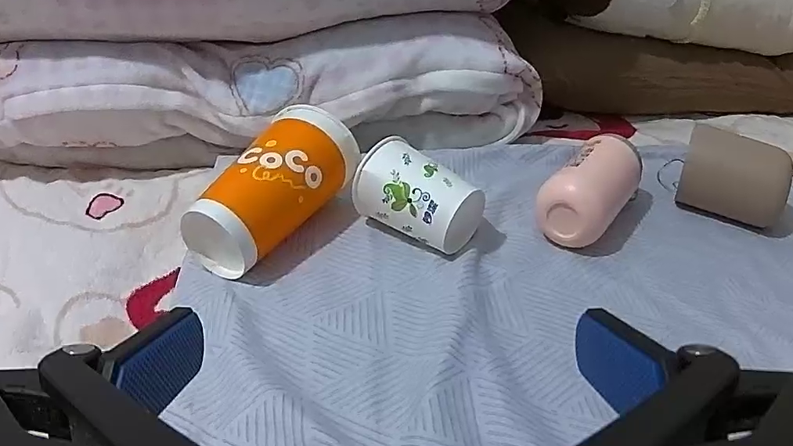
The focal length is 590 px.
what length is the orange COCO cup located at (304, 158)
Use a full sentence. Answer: At its longest, the orange COCO cup located at (304, 158) measures roughly 0.150 m.
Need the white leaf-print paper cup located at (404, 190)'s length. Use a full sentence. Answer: The longest visible dimension of the white leaf-print paper cup located at (404, 190) is 0.096 m.
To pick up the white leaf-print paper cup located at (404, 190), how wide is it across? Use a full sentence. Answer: The real-world width of the white leaf-print paper cup located at (404, 190) is close to 0.056 m.
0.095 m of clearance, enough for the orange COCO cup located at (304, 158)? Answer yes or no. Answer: Yes
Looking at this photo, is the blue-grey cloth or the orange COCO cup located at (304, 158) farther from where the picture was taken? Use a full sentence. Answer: Between the blue-grey cloth and the orange COCO cup located at (304, 158), the greater distance from the camera belongs to the orange COCO cup.
